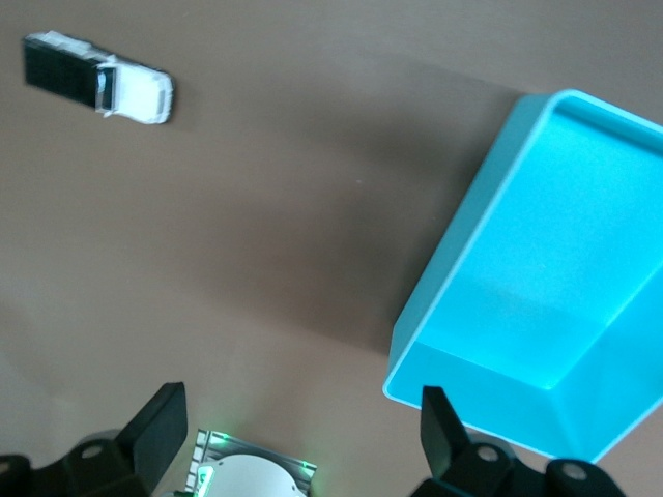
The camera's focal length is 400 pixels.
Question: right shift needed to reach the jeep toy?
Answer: No

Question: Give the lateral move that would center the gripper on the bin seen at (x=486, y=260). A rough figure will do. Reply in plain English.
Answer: I'd say 18 cm right.

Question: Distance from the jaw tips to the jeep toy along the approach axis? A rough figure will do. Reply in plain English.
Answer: Approximately 23 cm.

